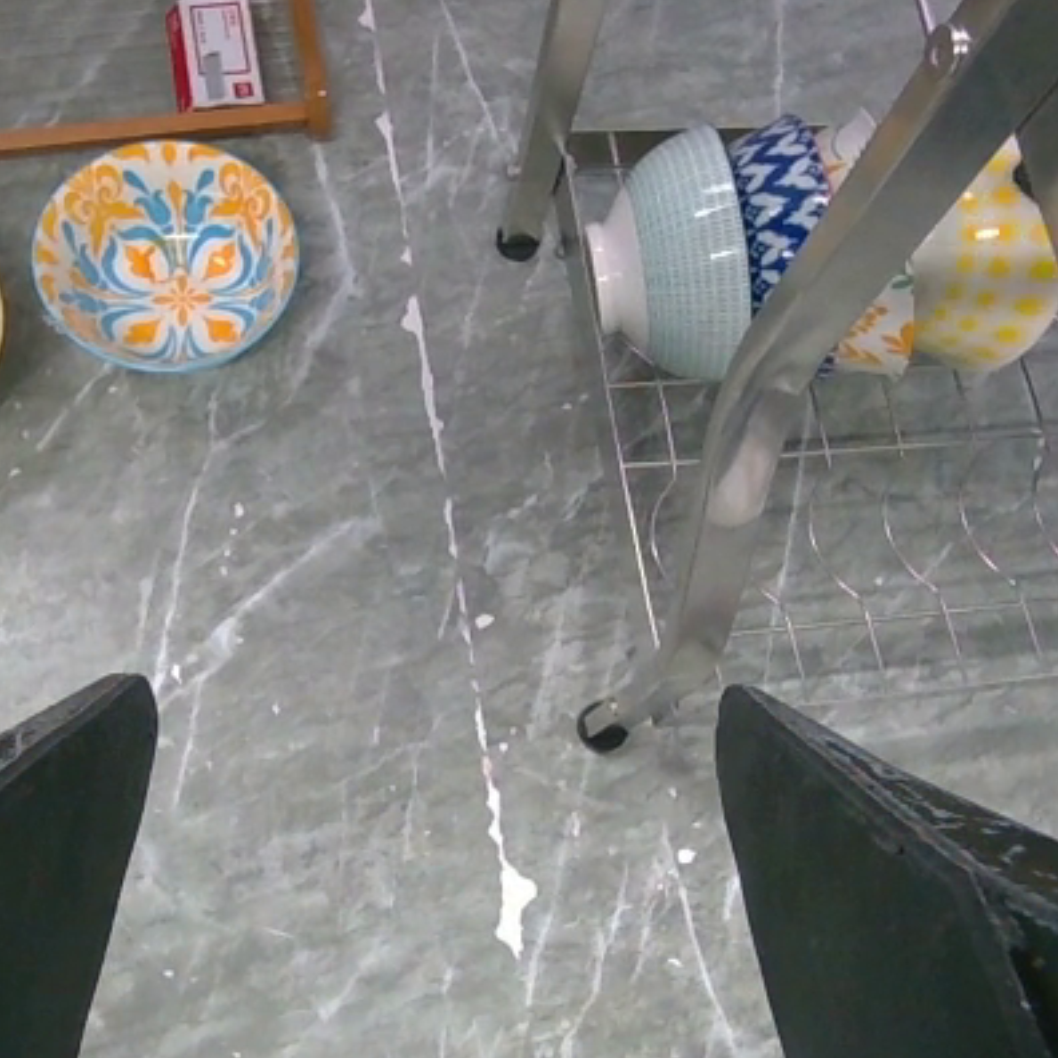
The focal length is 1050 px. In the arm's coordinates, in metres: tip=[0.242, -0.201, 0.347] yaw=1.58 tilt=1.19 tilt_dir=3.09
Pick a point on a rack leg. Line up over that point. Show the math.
Rack leg: pixel (565, 46)
Where the gripper would land: (352, 847)
Gap right in the image: about 0.074 m
Gap up in the image: about 0.323 m
Image right, in the arm's axes = (cos(yaw), sin(yaw)) = (cos(1.58), sin(1.58)) = (-0.009, 1.000)
Image up, in the arm's axes = (-sin(yaw), cos(yaw)) = (-1.000, -0.009)
Move = gap right * image right + gap up * image up = 0.074 * (-0.009, 1.000) + 0.323 * (-1.000, -0.009) = (-0.324, 0.071) m
Target = tip + move = (0.242, -0.201) + (-0.324, 0.071) = (-0.082, -0.130) m
Length of the move = sqrt((-0.324)^2 + 0.071^2) = 0.332 m
Lined up before the move (within 0.02 m)? 0.332 >= 0.02, so no
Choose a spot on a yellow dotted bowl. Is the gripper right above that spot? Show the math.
Yellow dotted bowl: pixel (987, 273)
Where the gripper would land: (352, 847)
Gap right in the image: about 0.242 m
Gap up in the image: about 0.218 m
Image right, in the arm's axes = (cos(yaw), sin(yaw)) = (cos(1.58), sin(1.58)) = (-0.009, 1.000)
Image up, in the arm's axes = (-sin(yaw), cos(yaw)) = (-1.000, -0.009)
Move = gap right * image right + gap up * image up = 0.242 * (-0.009, 1.000) + 0.218 * (-1.000, -0.009) = (-0.220, 0.240) m
Target = tip + move = (0.242, -0.201) + (-0.220, 0.240) = (0.022, 0.039) m
Length of the move = sqrt((-0.220)^2 + 0.240^2) = 0.326 m
Lined up (within 0.02 m)? 0.326 >= 0.02, so no
